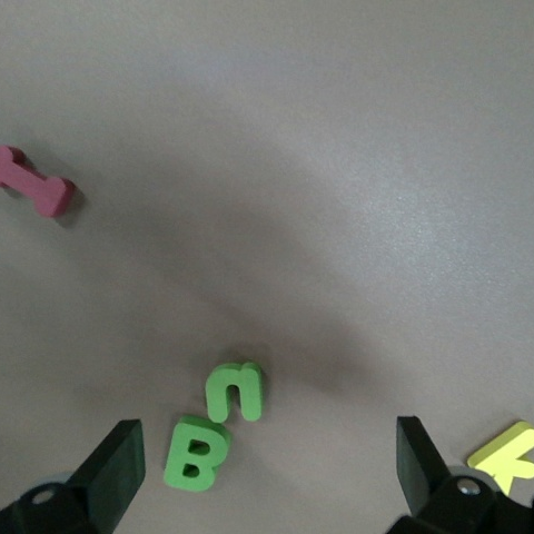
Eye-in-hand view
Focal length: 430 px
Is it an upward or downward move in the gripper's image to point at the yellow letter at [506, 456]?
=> Head down to aim at the yellow letter at [506, 456].
